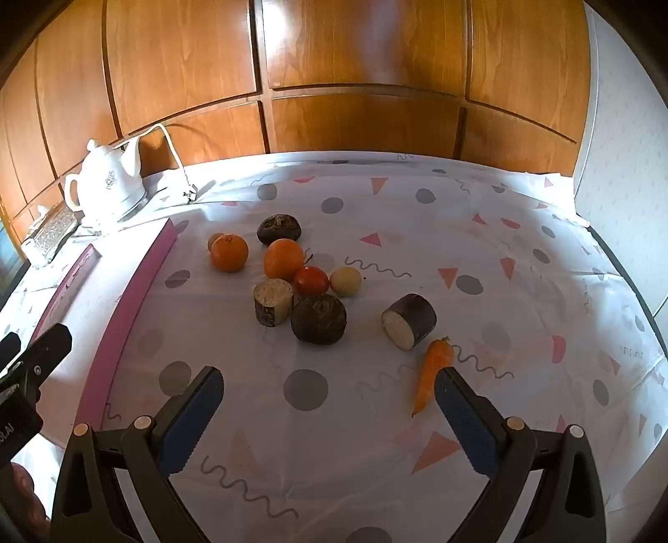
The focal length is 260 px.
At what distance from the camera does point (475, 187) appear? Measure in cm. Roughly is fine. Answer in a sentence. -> Measured from the camera, point (475, 187) is 33 cm away.
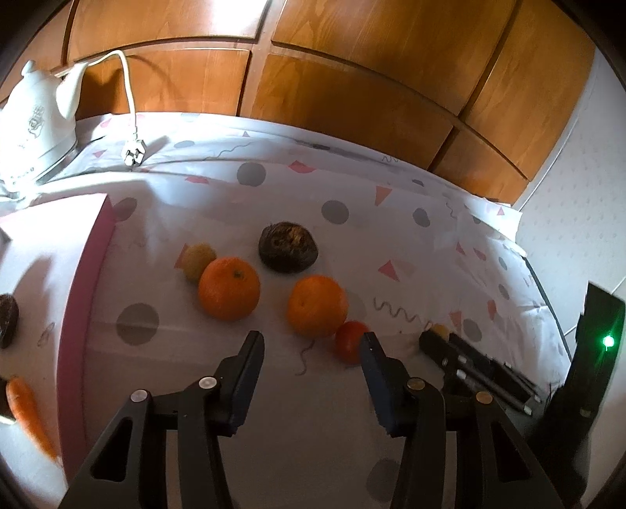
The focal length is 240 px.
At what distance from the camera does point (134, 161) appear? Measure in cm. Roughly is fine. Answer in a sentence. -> Measured from the camera, point (134, 161) is 21 cm away.
